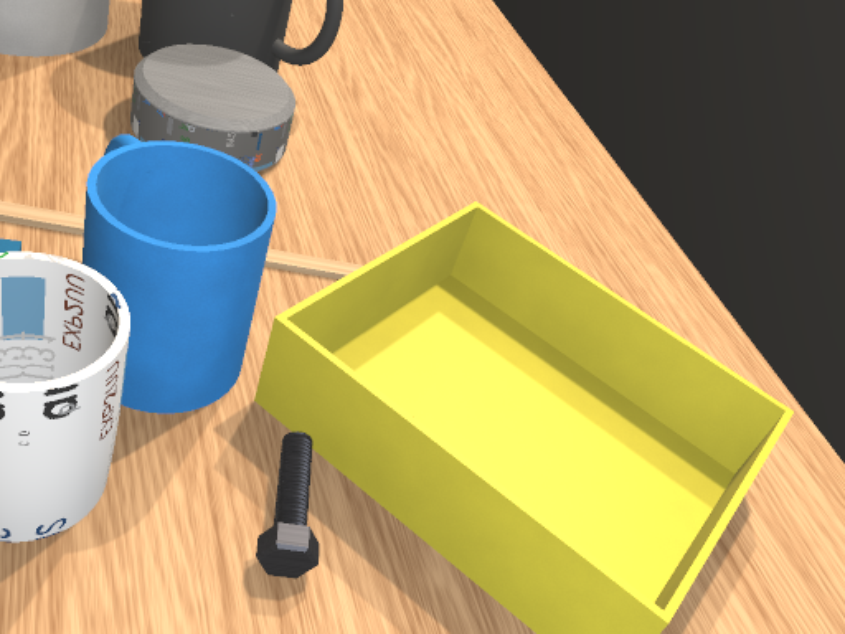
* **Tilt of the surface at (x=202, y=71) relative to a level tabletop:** 0°
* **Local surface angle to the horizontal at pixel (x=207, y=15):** 90°
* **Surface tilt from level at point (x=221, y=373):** 90°
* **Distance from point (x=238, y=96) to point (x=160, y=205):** 0.14 m
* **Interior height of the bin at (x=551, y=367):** 0.04 m
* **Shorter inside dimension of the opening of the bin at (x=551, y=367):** 0.14 m
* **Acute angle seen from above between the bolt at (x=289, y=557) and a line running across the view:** 88°
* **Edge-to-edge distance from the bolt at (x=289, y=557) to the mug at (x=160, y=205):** 0.04 m
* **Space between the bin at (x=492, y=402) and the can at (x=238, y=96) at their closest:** 0.11 m
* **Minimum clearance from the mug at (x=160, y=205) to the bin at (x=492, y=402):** 0.01 m
